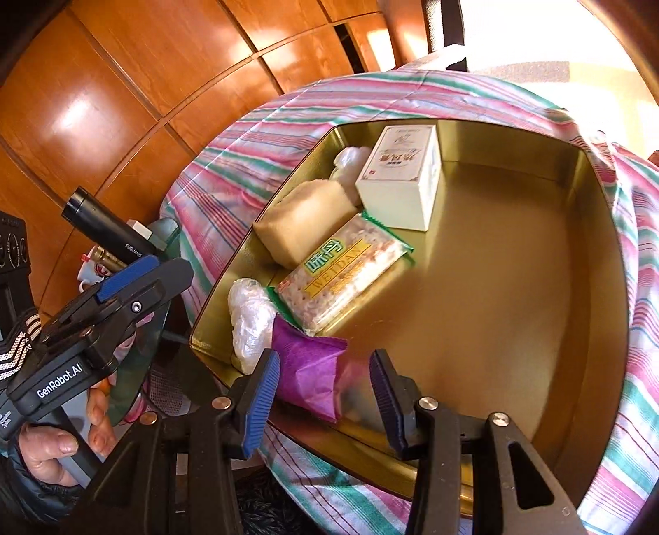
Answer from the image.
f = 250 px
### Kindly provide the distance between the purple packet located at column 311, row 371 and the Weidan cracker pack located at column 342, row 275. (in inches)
Approx. 2.8 inches

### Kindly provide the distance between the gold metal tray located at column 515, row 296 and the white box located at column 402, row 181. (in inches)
Approx. 4.6 inches

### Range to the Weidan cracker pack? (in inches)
Approx. 7.0 inches

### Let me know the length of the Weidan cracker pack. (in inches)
Approx. 3.9 inches

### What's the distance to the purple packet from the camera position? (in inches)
Approx. 5.6 inches

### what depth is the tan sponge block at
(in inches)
Approx. 7.6 inches

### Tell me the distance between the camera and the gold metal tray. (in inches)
Approx. 5.6 inches

